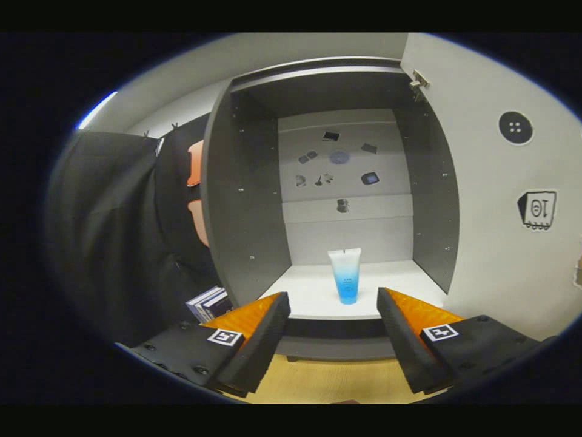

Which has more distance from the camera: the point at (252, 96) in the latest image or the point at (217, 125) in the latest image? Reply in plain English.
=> The point at (252, 96) in the latest image is the more distant one.
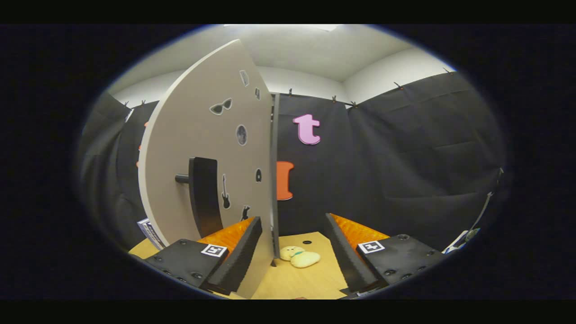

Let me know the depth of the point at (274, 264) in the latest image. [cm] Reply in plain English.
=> It's about 61.5 centimeters away.
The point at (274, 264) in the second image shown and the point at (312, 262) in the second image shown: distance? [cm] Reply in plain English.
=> Looks like 19.9 centimeters.
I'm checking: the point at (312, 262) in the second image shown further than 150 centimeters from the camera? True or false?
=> false
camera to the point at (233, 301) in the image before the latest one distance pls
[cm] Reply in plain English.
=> Depth: 33.4 centimeters.
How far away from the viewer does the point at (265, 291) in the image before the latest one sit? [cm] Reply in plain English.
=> Looks like 44.3 centimeters.
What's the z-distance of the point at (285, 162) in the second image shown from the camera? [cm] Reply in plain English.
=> Looks like 94.8 centimeters.
